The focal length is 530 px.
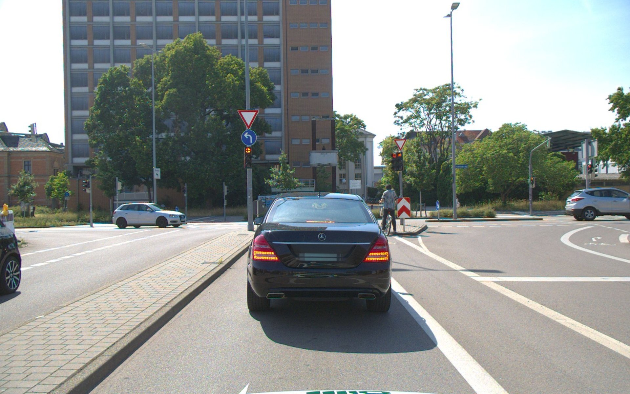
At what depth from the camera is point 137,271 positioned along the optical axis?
34.0 feet

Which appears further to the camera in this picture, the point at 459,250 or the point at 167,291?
the point at 459,250

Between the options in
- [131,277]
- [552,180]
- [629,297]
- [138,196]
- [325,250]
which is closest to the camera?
[325,250]

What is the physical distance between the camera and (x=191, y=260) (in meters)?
11.2

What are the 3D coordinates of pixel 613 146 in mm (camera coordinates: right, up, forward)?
(30155, 4622, 54459)

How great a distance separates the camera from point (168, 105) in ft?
184

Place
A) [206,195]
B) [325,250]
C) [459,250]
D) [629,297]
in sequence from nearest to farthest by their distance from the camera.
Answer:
[325,250], [629,297], [459,250], [206,195]

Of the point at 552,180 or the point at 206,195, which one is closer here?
the point at 552,180

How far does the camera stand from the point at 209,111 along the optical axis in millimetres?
72988

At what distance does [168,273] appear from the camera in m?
9.43

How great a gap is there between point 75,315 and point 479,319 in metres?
4.84

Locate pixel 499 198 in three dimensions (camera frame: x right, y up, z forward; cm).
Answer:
(1847, -46, 5456)

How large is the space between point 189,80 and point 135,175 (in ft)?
40.9

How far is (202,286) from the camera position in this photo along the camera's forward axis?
26.9 feet

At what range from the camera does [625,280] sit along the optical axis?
31.9 ft

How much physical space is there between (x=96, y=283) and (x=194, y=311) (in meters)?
3.22

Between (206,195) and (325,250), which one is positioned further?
(206,195)

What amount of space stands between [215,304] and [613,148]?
57247 millimetres

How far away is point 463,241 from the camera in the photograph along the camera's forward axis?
17.4 metres

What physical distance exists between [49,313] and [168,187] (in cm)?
5449

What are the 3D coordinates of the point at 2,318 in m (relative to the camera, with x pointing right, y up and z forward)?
(-3.96, -1.48, 6.60)

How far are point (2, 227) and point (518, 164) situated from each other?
1811 inches

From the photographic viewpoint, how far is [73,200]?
7323 cm
